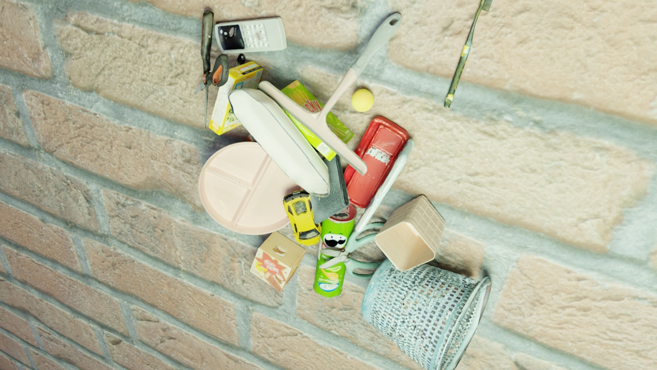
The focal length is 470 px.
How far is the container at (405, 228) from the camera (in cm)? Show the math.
Edge pixels: (385, 256), (439, 213)
Physical span parallel to the image plane ≈ 13.0 cm
Span in pixels = √((439 − 385)² + (256 − 213)²) = 69 px
Depth = focal length × physical span ÷ span in pixels = 470 × 13.0 ÷ 69 = 88.6 cm
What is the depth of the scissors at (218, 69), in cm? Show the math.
Edge pixels: (209, 10), (206, 127)
Physical span parallel to the image plane ≈ 22.7 cm
Span in pixels = √((209 − 206)² + (127 − 10)²) = 117 px
Depth = focal length × physical span ÷ span in pixels = 470 × 22.7 ÷ 117 = 91.2 cm
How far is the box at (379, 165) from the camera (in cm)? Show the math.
Edge pixels: (394, 122), (349, 202)
Physical span parallel to the image plane ≈ 17.1 cm
Span in pixels = √((394 − 349)² + (202 − 122)²) = 92 px
Depth = focal length × physical span ÷ span in pixels = 470 × 17.1 ÷ 92 = 87.4 cm
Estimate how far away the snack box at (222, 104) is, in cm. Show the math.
Edge pixels: (250, 61), (218, 134)
Physical span parallel to the image plane ≈ 16.0 cm
Span in pixels = √((250 − 218)² + (134 − 61)²) = 80 px
Depth = focal length × physical span ÷ span in pixels = 470 × 16.0 ÷ 80 = 94.0 cm
